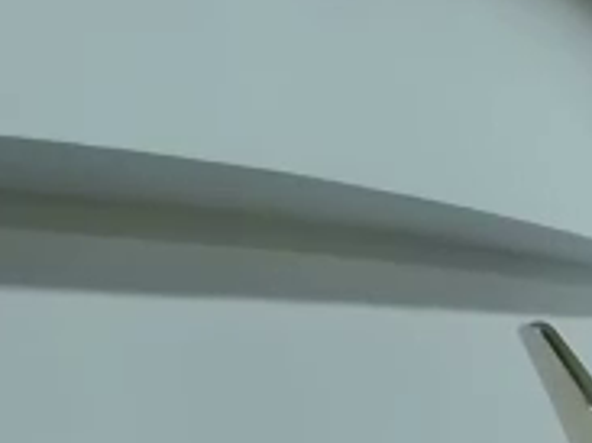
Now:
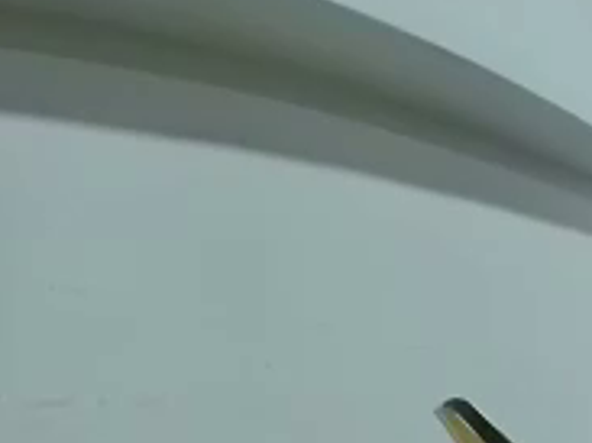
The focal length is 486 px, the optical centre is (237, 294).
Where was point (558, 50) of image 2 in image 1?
[526, 159]
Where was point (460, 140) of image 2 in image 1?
[442, 254]
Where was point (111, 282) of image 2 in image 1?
[153, 424]
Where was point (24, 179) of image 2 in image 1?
[79, 346]
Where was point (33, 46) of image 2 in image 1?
[76, 230]
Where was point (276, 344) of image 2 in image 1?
out of view
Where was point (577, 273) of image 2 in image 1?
hidden
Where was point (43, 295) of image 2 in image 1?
[101, 439]
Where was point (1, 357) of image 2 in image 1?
out of view
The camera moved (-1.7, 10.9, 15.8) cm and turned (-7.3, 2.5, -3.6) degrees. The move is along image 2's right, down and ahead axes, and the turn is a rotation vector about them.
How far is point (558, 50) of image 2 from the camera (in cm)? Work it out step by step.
In image 1: (526, 159)
Lens distortion: too large to triangulate
Estimated depth ≈ 85.9 cm
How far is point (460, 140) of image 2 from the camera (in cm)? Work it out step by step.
In image 1: (442, 254)
Lens distortion: too large to triangulate
Estimated depth ≈ 89.1 cm
